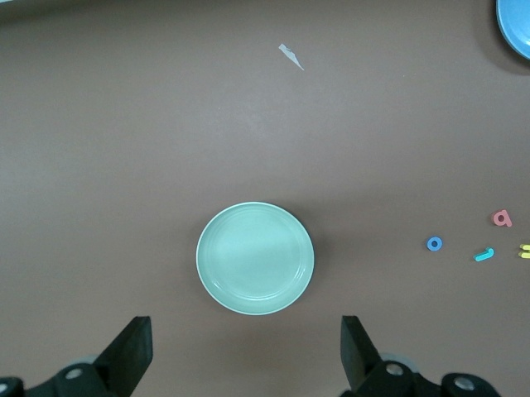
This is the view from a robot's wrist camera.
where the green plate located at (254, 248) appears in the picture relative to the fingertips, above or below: above
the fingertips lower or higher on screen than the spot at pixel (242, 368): higher
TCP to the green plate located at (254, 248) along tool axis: 388 mm
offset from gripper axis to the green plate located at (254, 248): left: 13 mm; down: 52 mm
